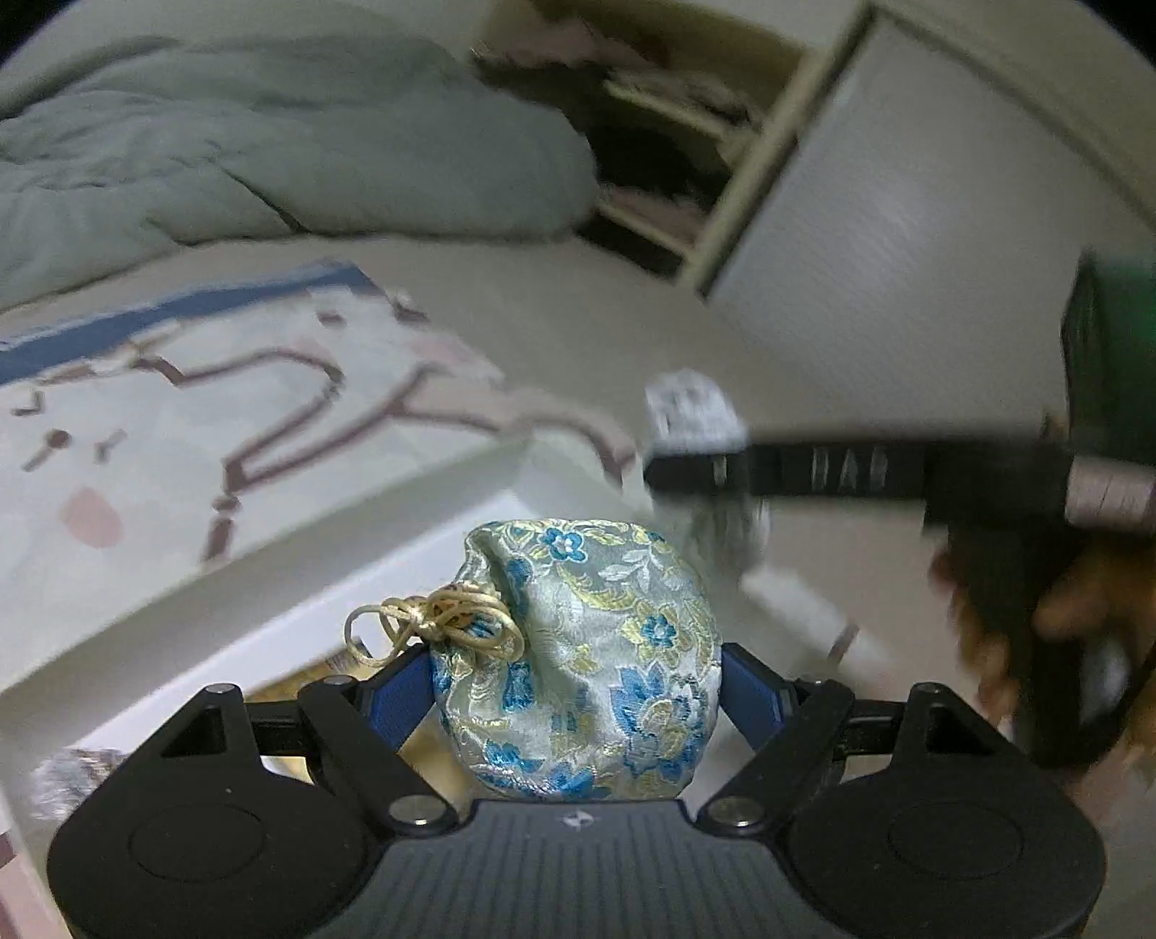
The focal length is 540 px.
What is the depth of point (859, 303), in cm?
86.7
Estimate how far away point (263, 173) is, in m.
0.440
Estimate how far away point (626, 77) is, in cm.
87.6
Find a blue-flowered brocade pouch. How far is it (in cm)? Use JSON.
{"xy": [607, 706], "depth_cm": 11.6}
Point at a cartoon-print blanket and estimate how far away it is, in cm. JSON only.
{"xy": [170, 438], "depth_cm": 24.2}
